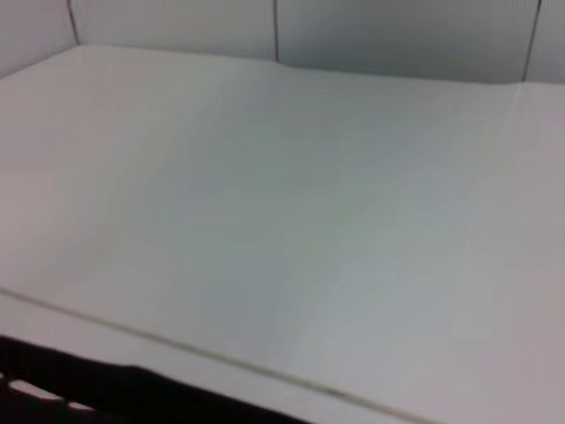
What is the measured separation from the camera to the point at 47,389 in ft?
1.159

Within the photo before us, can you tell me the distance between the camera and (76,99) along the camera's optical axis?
0.806 meters

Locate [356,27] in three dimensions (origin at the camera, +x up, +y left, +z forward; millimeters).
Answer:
(297, -109, 859)

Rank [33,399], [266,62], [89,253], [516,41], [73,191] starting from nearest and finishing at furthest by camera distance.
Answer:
[33,399]
[89,253]
[73,191]
[516,41]
[266,62]

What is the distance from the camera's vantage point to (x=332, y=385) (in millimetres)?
345

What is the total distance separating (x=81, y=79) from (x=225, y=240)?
0.543 m

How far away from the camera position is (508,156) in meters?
0.595

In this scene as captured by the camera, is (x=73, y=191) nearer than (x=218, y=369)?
No

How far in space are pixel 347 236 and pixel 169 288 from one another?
0.533 ft

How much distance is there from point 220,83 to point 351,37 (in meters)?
0.226

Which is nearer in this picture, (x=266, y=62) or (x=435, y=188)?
(x=435, y=188)

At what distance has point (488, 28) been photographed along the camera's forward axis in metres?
0.797

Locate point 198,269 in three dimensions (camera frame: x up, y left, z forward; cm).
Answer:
(-4.7, 7.6, 45.1)

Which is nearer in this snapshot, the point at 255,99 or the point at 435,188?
the point at 435,188

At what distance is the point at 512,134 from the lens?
2.110ft

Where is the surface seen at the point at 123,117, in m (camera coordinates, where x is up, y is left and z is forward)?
(0.134, 0.227, 0.741)

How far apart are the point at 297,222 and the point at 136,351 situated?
193 mm

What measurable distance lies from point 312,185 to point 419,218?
120mm

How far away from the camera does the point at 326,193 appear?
546mm

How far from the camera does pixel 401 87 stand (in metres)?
0.795

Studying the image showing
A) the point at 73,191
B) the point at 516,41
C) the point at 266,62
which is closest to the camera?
the point at 73,191

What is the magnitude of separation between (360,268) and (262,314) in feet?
0.307

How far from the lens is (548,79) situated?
2.633ft
